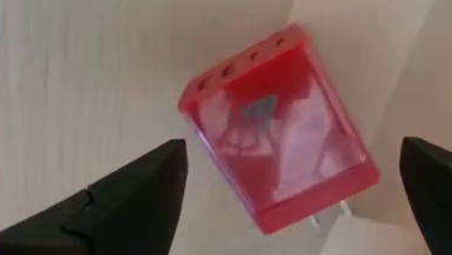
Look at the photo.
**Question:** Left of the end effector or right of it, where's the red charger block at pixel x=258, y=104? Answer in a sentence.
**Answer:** With respect to the fingers, the red charger block at pixel x=258, y=104 is located on the left.

